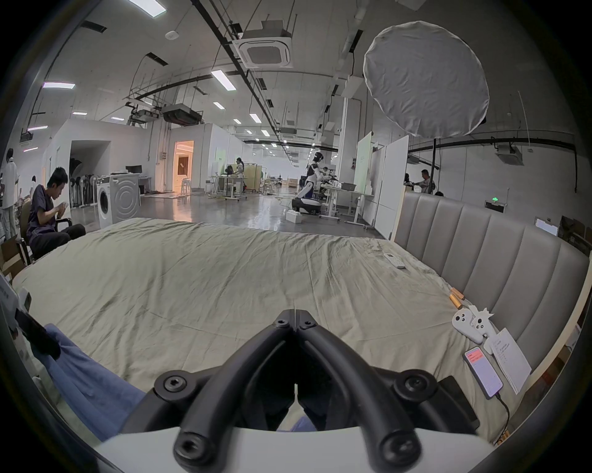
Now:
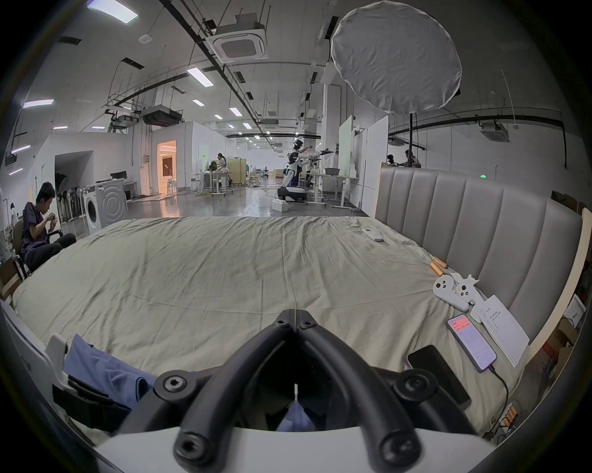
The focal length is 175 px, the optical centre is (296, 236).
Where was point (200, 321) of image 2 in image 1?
[232, 351]
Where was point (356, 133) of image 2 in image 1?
[374, 150]
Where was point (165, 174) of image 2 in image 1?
[180, 172]
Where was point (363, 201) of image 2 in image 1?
[377, 219]
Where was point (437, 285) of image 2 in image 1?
[457, 318]
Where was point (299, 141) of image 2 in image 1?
[319, 154]
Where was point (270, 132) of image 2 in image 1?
[287, 141]
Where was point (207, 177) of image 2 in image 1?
[222, 180]
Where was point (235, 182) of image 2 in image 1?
[249, 187]
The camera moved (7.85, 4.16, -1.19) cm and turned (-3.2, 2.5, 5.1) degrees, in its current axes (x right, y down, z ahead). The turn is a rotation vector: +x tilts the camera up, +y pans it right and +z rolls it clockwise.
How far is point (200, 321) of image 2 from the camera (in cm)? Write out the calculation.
In image 1: (232, 351)
Lens distortion: too large to triangulate
Estimated depth ~ 29.0 cm
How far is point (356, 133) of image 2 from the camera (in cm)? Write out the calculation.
In image 1: (374, 150)
Lens distortion: too large to triangulate
Estimated depth ~ 369.4 cm
